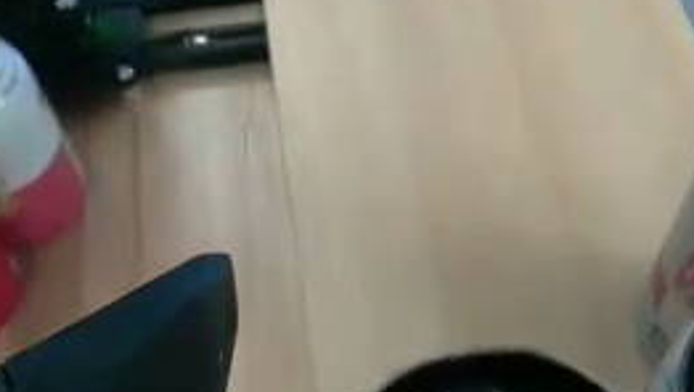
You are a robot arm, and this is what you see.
**camera to the spot at pixel (202, 372) distance pls**
~9.7 cm

**Along the camera's viewing axis, how much farther is the spot at pixel (266, 109) than the spot at pixel (626, 300)?**
~24.6 cm

**What's the range from the camera to the spot at pixel (64, 356)?**
~8.1 cm

